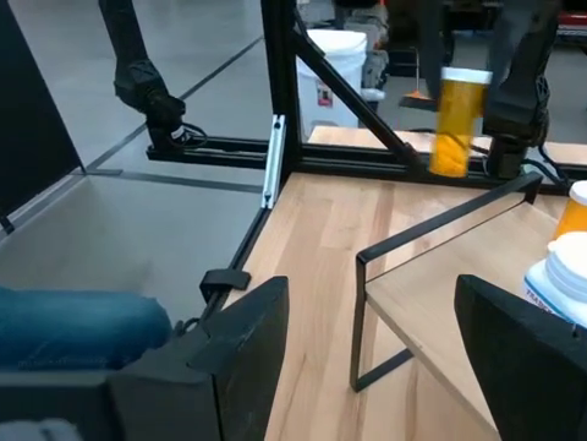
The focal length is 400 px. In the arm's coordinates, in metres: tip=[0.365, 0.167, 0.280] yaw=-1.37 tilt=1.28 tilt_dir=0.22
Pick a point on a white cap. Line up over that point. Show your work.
White cap: at (466, 76)
Where the gripper would land: below the picture
Offset right in the picture ≈ 0.064 m
Offset up in the picture ≈ 0.149 m
Picture right, in the arm's axes = (cos(yaw), sin(yaw)) = (cos(-1.37), sin(-1.37)) = (0.199, -0.980)
Picture up, in the arm's axes = (-sin(yaw), cos(yaw)) = (0.980, 0.199)
Move = offset right * picture right + offset up * picture up = 0.064 * (0.199, -0.980) + 0.149 * (0.980, 0.199) = (0.159, -0.033) m
Goal = tip + move = (0.365, 0.167) + (0.159, -0.033) = (0.524, 0.134) m
Length of the move = sqrt(0.159^2 + (-0.033)^2) = 0.162 m
Already lined up (within 0.02 m)? 0.162 >= 0.02, so no
